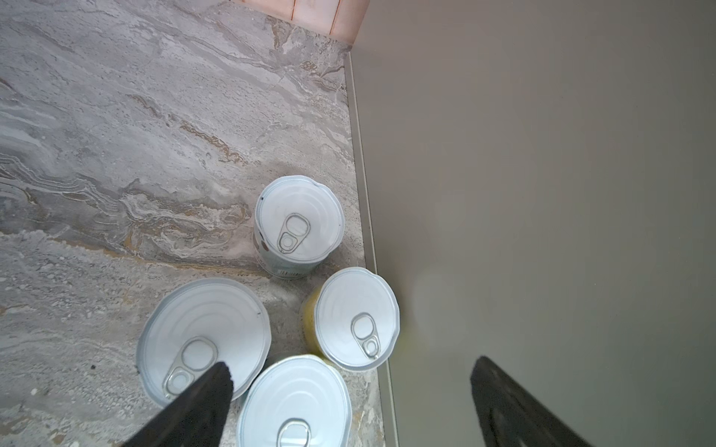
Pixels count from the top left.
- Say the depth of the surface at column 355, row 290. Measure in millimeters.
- 209 millimeters.
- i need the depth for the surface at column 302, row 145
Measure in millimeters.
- 307 millimeters.
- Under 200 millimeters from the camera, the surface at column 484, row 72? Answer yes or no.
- Yes.
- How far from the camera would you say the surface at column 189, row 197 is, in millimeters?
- 239 millimeters.
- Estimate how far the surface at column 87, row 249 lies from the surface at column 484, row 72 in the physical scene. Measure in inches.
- 12.4 inches.
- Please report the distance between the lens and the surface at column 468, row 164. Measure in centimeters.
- 16.4 centimeters.
